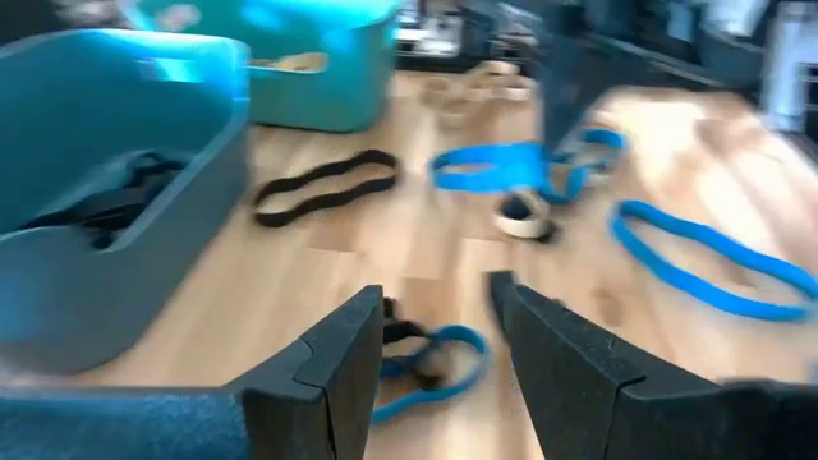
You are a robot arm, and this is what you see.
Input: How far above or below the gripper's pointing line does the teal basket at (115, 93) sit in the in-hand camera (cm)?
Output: up by 4.7
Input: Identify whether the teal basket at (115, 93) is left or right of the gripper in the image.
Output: left
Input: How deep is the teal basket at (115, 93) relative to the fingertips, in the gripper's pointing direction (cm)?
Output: 31.2
